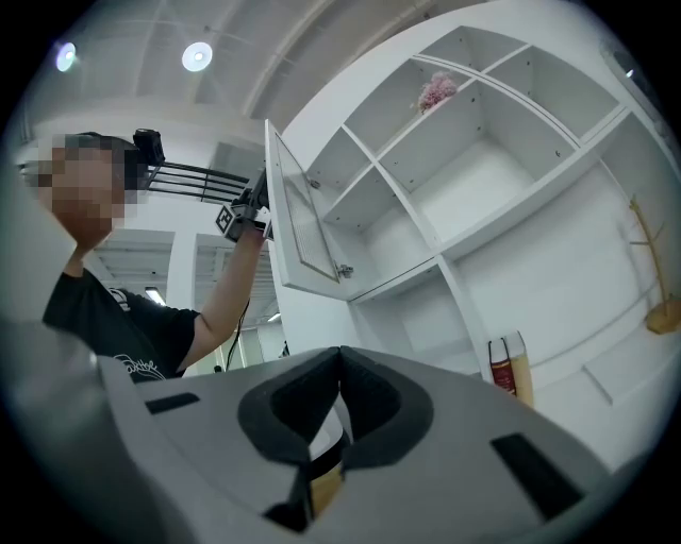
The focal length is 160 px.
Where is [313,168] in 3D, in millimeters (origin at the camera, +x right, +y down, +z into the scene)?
(-126, -480, 681)

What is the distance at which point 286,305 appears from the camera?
1.349 metres

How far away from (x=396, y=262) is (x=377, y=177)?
12.68 inches

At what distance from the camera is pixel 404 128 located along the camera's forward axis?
0.561 metres

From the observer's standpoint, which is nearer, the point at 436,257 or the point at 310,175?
the point at 436,257

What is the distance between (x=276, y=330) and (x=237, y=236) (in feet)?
20.253

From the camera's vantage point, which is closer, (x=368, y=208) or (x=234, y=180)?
(x=368, y=208)

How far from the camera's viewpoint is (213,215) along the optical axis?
4.723 ft

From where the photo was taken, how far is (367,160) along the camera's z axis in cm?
71.5

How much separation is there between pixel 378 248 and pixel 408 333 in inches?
14.40

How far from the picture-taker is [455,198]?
451mm

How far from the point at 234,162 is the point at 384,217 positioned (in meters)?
3.909

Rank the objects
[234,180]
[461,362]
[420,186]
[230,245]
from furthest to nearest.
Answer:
[234,180] → [230,245] → [420,186] → [461,362]

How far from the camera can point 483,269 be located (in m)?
0.393

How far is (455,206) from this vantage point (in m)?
0.454

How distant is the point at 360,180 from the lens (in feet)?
1.510

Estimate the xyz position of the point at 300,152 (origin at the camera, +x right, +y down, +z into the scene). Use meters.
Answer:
(-0.374, -1.116, 1.305)
